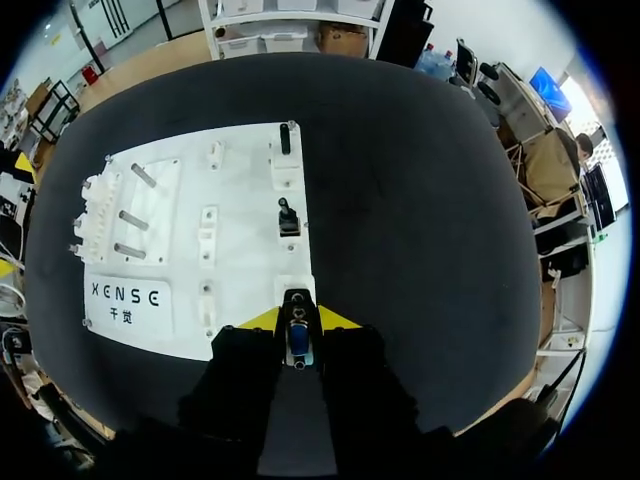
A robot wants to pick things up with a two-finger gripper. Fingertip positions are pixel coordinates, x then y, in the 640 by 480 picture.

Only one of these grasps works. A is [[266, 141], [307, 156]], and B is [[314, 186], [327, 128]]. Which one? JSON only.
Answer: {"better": "A", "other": "misses"}

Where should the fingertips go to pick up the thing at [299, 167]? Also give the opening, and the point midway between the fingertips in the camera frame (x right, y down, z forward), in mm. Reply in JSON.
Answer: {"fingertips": [[263, 147], [308, 150]], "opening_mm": 42, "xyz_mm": [-21, -80, 187]}

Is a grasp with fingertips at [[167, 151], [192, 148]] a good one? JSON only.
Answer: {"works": false, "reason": "misses"}

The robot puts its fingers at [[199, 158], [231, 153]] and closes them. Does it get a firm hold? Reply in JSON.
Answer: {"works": true}

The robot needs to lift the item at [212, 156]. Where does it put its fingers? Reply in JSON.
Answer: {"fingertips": [[200, 157], [231, 154]]}

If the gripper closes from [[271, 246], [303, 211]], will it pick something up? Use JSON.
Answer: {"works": true}

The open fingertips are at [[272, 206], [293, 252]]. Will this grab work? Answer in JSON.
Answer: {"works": true}

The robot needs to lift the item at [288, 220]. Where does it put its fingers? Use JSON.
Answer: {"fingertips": [[267, 225], [315, 230]]}

